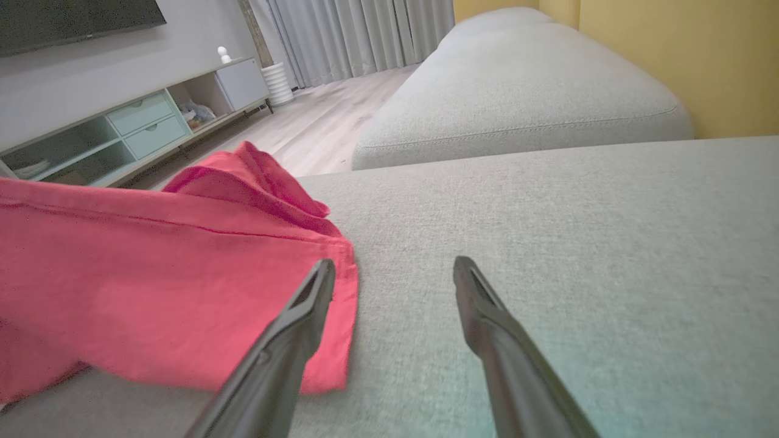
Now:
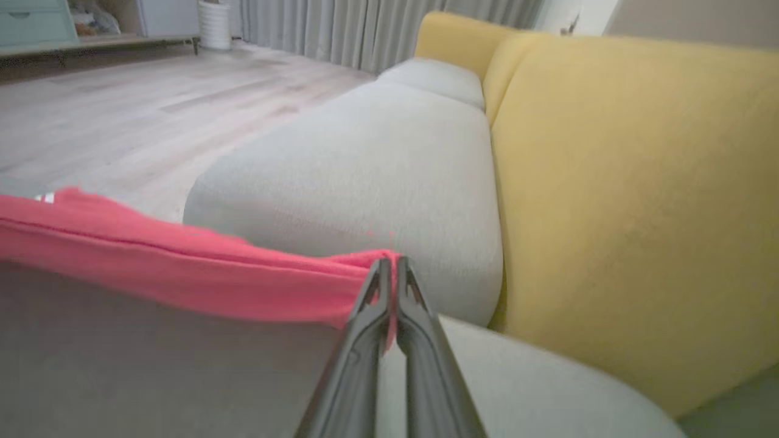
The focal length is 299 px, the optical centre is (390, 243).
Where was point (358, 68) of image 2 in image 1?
[404, 65]
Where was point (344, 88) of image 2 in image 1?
[400, 84]
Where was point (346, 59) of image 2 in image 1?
[391, 62]
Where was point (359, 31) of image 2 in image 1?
[394, 30]
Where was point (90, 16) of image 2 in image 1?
[192, 112]
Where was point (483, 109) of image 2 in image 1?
[557, 22]
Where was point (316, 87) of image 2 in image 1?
[377, 94]
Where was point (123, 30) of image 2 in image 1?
[216, 114]
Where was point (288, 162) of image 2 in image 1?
[423, 105]
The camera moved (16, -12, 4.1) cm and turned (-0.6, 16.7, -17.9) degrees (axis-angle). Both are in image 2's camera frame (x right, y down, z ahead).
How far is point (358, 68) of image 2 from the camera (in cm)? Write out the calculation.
Match in image 1: (404, 65)
Lens distortion: small
Without the rotation = (404, 65) rotated by (0.6, -16.7, 17.9) degrees = (373, 60)
Shift in x = 373 - 358 = 15 px
Pixels from centre = 373 - 390 = -17 px
Depth = (focal length * move right - pixels from centre * move ahead) / shift = (299 * 16 - (-17) * 4.1) / 15 = (4784 - (-69.7)) / 15 = 4853.7 / 15 = 323.6 cm
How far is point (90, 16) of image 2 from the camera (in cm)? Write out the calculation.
Match in image 1: (192, 112)
Lens distortion: too large to triangulate
Depth ≈ 172.2 cm
